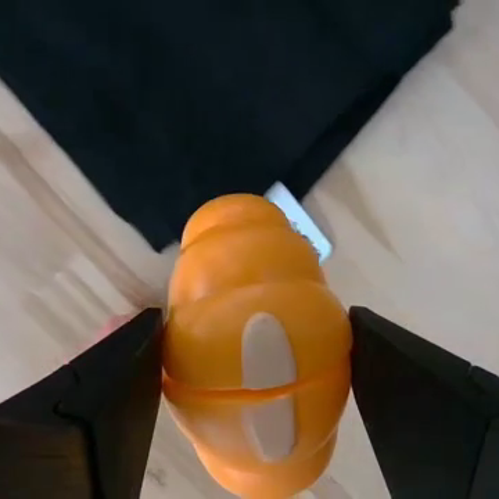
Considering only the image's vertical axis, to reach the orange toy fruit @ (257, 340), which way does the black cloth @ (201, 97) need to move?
down

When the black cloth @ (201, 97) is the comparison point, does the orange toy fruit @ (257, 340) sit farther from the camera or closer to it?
closer

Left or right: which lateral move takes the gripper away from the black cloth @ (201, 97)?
right

